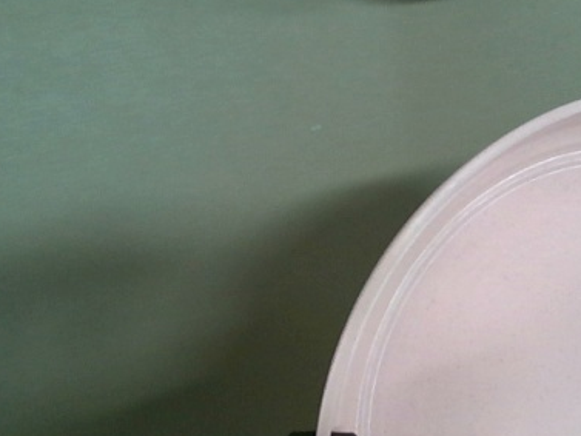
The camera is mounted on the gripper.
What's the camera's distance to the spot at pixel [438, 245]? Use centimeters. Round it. 15 cm.
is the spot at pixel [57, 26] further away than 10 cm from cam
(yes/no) Yes.
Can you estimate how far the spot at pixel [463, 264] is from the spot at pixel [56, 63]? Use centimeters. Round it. 18 cm.
